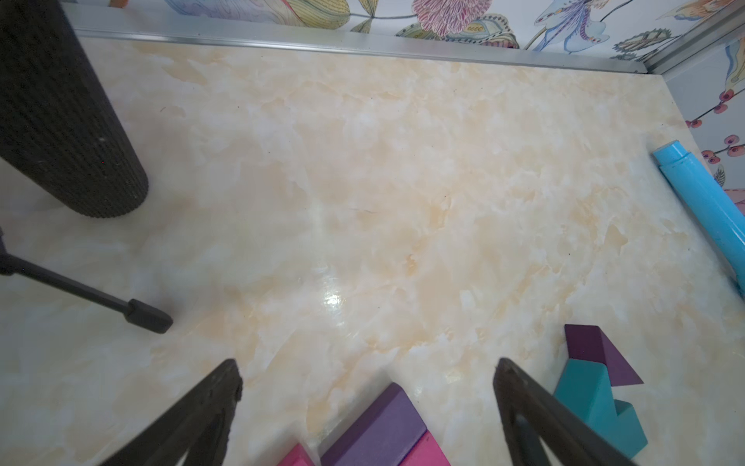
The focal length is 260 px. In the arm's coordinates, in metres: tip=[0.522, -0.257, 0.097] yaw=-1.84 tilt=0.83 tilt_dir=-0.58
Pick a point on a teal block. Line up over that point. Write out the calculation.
Teal block: pixel (583, 392)
Spot straight below the gripper: (328, 349)
Offset right in the picture ≈ 0.193 m
Offset up in the picture ≈ -0.034 m
Picture right, in the arm's axes = (cos(yaw), sin(yaw)) = (cos(-1.84), sin(-1.84)) = (-0.266, -0.964)
Picture up, in the arm's axes = (-sin(yaw), cos(yaw)) = (0.964, -0.266)
Move = offset right * picture right + offset up * picture up = 0.193 * (-0.266, -0.964) + (-0.034) * (0.964, -0.266) = (-0.084, -0.177) m
Target = tip + move = (0.522, -0.257) + (-0.084, -0.177) = (0.438, -0.434) m
Distance to move = sqrt((-0.084)^2 + (-0.177)^2) = 0.196 m
Lined up before the move (within 0.02 m)? 0.196 >= 0.02, so no
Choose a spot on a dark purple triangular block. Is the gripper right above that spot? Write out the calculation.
Dark purple triangular block: pixel (588, 343)
Spot straight below the gripper: (328, 349)
Offset right in the picture ≈ 0.213 m
Offset up in the picture ≈ -0.002 m
Picture right, in the arm's axes = (cos(yaw), sin(yaw)) = (cos(-1.84), sin(-1.84)) = (-0.266, -0.964)
Picture up, in the arm's axes = (-sin(yaw), cos(yaw)) = (0.964, -0.266)
Move = offset right * picture right + offset up * picture up = 0.213 * (-0.266, -0.964) + (-0.002) * (0.964, -0.266) = (-0.059, -0.205) m
Target = tip + move = (0.522, -0.257) + (-0.059, -0.205) = (0.463, -0.462) m
Distance to move = sqrt((-0.059)^2 + (-0.205)^2) = 0.213 m
Lined up (within 0.02 m)? 0.213 >= 0.02, so no
